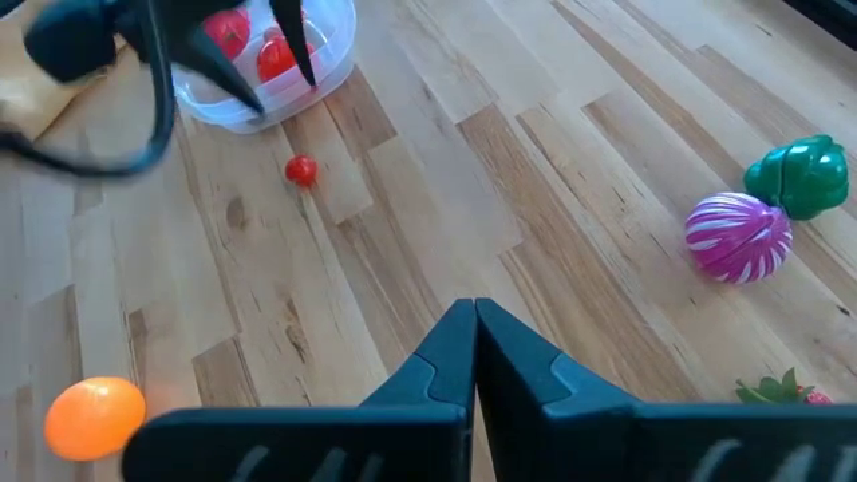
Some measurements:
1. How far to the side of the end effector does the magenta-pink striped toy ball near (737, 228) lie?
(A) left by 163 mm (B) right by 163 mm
(B)
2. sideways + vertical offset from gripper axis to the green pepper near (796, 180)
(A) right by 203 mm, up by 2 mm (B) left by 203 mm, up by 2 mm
(A)
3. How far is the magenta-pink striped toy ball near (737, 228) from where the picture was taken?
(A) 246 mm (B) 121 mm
(A)
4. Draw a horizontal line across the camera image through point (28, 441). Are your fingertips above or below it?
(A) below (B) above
(B)
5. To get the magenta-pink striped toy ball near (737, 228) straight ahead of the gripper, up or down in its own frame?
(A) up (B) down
(B)
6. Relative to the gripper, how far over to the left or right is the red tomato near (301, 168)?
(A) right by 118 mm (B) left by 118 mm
(B)
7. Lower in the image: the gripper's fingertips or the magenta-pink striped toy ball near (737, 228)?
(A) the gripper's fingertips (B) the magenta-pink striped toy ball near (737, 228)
(A)
